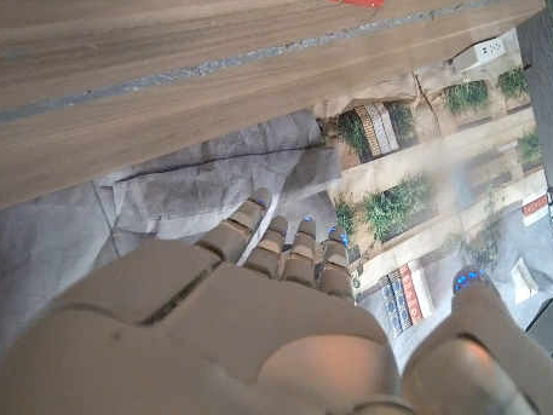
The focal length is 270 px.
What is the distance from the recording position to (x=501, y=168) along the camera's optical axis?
0.755 m

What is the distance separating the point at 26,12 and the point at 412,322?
0.747 m

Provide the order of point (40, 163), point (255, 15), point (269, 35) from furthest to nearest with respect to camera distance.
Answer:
point (40, 163)
point (269, 35)
point (255, 15)

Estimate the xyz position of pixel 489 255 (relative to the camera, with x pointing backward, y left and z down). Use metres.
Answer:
(-0.705, -0.629, 0.133)

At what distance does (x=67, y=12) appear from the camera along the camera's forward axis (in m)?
0.181

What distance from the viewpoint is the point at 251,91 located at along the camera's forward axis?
0.391m

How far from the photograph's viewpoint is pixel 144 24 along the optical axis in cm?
21.0

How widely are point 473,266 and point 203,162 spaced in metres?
0.744

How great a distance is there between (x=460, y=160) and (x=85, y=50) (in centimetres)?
81.8

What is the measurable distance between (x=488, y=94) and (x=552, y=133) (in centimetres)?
134.8

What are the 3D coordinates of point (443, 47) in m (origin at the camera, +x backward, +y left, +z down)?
(-0.576, -0.384, -0.339)

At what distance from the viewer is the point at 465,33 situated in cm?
54.1

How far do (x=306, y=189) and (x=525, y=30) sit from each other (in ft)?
6.637

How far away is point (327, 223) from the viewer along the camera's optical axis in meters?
0.576

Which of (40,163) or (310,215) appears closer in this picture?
(40,163)

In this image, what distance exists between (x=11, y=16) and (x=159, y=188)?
356 millimetres

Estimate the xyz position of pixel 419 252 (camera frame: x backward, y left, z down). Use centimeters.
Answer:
(-64.4, -36.9, 10.7)

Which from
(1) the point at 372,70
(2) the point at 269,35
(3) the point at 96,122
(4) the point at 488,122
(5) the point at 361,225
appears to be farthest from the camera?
(4) the point at 488,122

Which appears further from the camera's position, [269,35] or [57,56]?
[269,35]

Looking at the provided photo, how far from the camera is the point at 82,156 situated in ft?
1.269

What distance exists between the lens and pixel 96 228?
493mm

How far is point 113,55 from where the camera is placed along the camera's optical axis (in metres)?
0.227

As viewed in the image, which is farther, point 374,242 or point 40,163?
point 374,242
